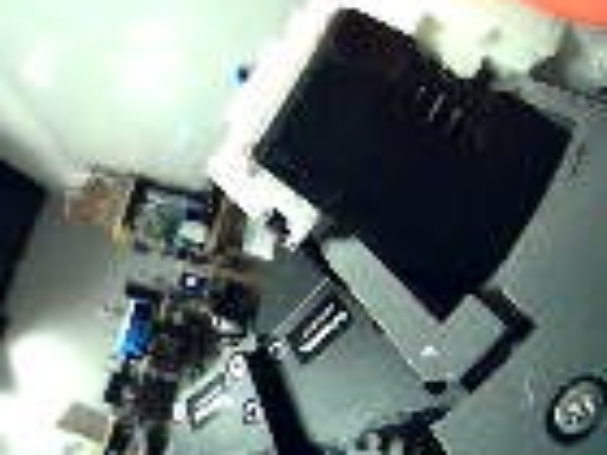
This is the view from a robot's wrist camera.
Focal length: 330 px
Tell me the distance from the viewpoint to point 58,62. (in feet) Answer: 3.2 ft.
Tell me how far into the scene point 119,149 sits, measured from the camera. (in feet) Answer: 6.1 ft.
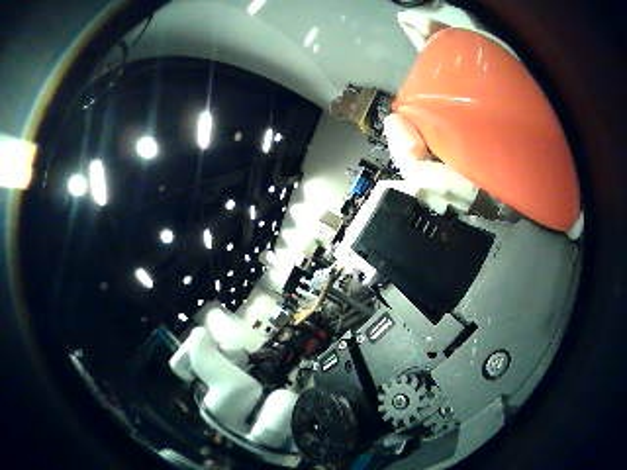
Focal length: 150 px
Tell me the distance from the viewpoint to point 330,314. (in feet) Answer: 10.7 ft.
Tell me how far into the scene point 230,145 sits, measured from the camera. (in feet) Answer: 9.9 ft.
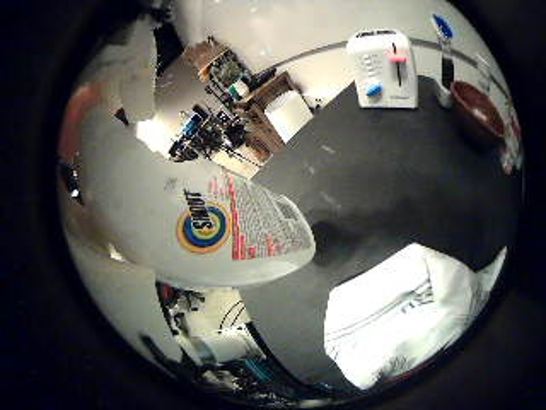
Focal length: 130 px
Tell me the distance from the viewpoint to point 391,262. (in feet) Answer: 0.4 ft.
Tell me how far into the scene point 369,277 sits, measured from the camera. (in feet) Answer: 0.4 ft.
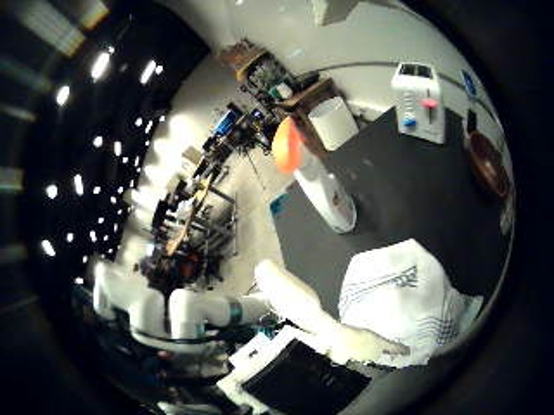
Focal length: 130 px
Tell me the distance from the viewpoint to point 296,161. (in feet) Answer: 0.5 ft.
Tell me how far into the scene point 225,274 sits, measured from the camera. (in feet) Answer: 5.8 ft.
